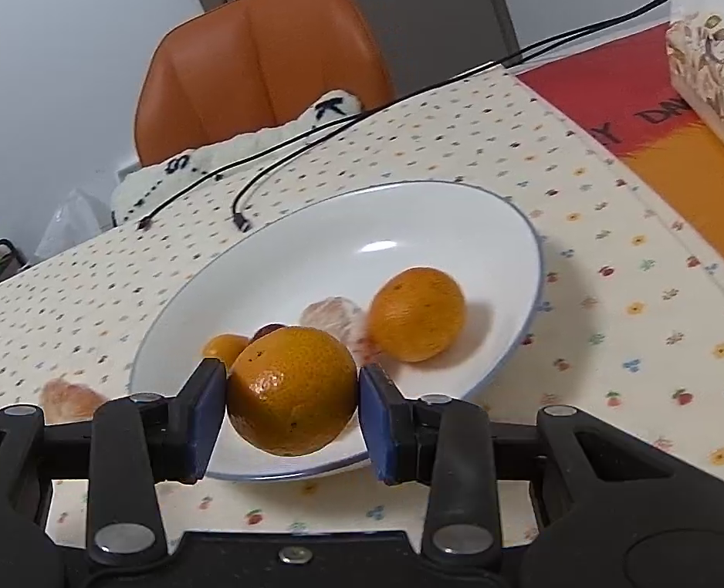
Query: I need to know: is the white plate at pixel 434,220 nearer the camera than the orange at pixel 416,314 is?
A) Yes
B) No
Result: B
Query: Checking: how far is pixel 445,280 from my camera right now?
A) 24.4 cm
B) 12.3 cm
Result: A
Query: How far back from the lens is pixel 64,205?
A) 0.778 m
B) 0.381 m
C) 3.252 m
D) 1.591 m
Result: D
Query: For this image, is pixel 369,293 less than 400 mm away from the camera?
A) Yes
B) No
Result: A
